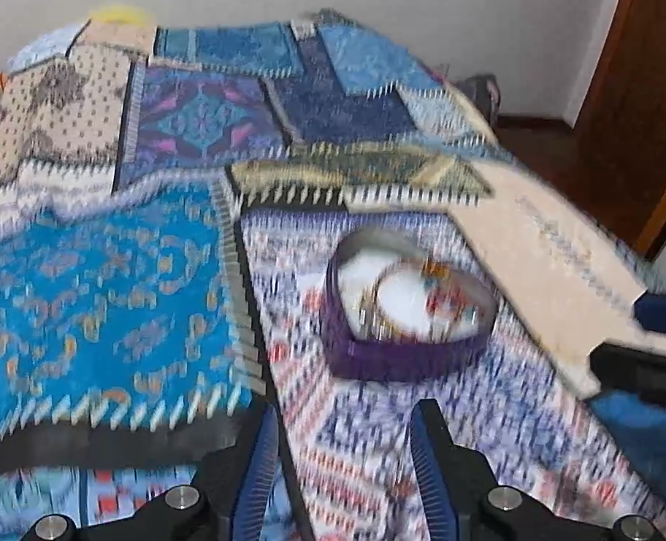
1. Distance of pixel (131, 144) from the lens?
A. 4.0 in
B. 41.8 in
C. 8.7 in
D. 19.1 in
D
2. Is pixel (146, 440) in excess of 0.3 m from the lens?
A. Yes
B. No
B
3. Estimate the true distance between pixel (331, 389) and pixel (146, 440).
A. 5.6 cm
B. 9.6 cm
B
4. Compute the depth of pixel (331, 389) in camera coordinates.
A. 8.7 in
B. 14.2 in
A
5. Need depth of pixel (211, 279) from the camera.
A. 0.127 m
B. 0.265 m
B
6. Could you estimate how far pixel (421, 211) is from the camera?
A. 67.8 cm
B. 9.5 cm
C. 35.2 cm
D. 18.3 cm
C
